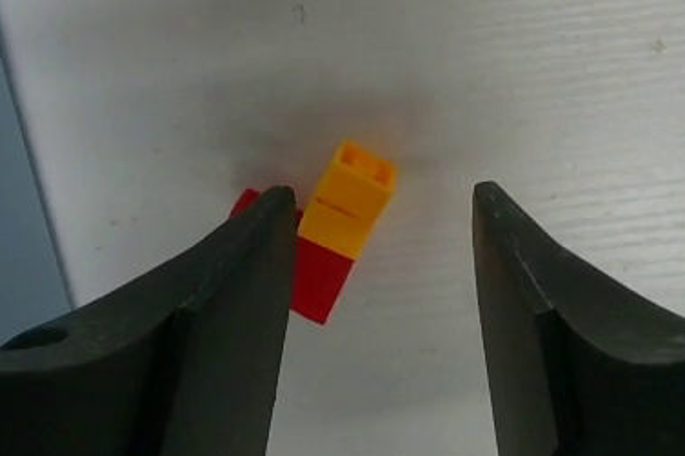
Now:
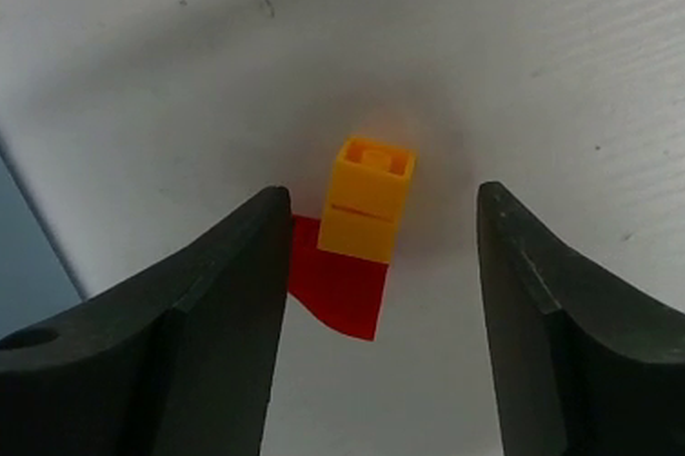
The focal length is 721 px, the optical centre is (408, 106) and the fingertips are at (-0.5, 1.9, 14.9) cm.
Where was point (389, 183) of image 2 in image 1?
[373, 190]
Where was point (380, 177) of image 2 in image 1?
[367, 183]
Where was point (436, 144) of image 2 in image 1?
[417, 162]
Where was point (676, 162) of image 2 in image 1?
[614, 224]
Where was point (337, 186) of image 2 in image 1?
[326, 183]
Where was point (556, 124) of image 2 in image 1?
[523, 168]
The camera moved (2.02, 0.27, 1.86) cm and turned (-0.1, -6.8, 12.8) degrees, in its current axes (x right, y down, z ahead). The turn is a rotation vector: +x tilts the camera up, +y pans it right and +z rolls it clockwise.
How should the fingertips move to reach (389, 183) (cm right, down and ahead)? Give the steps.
Same point in image 1: (373, 190)
Lens distortion: small
With the camera's turn undone = (373, 190) rotated by (0.1, 6.8, -12.8) degrees = (477, 185)
Shift in x = 477 - 389 = 88 px
Pixels from centre = 477 - 408 = 69 px
Depth = (focal length × move right - pixels from centre × move ahead) / shift = (721 × 2.02 - 69 × 1.86) / 88 = (1456.42 - 128.34) / 88 = 1328.08 / 88 = 15.1 cm
Right of the camera = (x - centre x) × depth / focal length = (389 - 408) × 15.1 / 721 = -0.4 cm
Down from the camera = (y - centre y) × depth / focal length = (183 - 106) × 15.1 / 721 = 1.6 cm
From the fingertips = (right, down, depth) - fingertips = (-0.4, 1.6, 15.1) - (-0.5, 1.9, 14.9) = (0.1, -0.3, 0.2) cm
Is that point where the fingertips would close? yes
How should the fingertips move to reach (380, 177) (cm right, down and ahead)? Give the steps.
Same point in image 1: (367, 183)
Lens distortion: small
With the camera's turn undone = (367, 183) rotated by (0.1, 6.8, -12.8) degrees = (470, 180)
Shift in x = 470 - 380 = 90 px
Pixels from centre = 470 - 408 = 62 px
Depth = (focal length × move right - pixels from centre × move ahead) / shift = (721 × 2.02 - 62 × 1.86) / 90 = (1456.42 - 115.32) / 90 = 1341.1 / 90 = 14.9 cm
Right of the camera = (x - centre x) × depth / focal length = (380 - 408) × 14.9 / 721 = -0.6 cm
Down from the camera = (y - centre y) × depth / focal length = (177 - 106) × 14.9 / 721 = 1.5 cm
From the fingertips = (right, down, depth) - fingertips = (-0.6, 1.5, 14.9) - (-0.5, 1.9, 14.9) = (-0.1, -0.4, 0.0) cm
Is that point where the fingertips would close? yes
